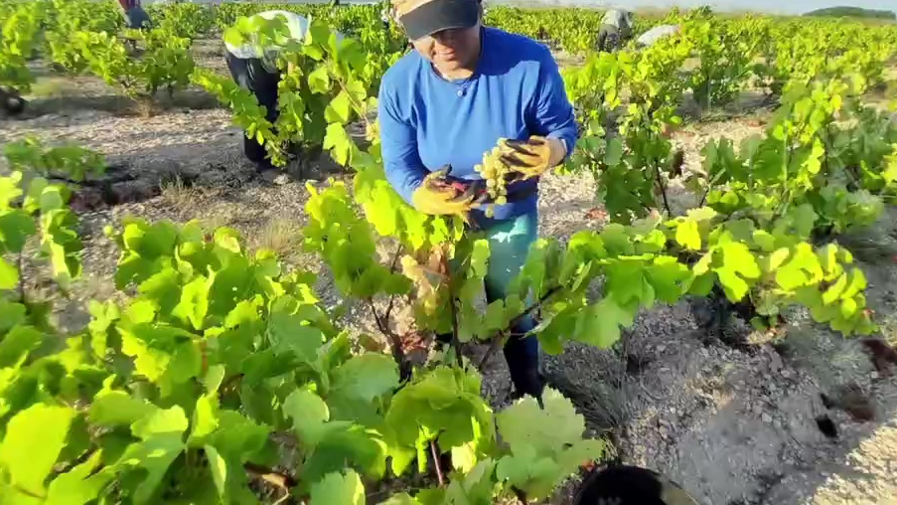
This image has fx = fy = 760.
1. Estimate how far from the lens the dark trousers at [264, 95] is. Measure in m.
4.252
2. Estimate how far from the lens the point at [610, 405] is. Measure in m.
2.906
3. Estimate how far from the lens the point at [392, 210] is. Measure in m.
2.371
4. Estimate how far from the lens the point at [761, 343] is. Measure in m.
3.312
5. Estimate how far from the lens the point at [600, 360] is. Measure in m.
3.177
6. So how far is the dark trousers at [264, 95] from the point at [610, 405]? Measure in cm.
252.7
